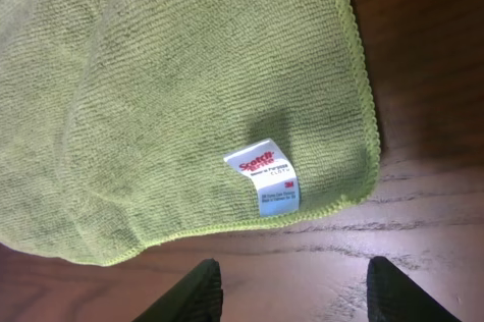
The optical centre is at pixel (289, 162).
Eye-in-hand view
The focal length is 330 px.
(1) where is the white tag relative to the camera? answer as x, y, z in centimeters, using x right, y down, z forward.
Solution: -1.3, -0.1, 14.2
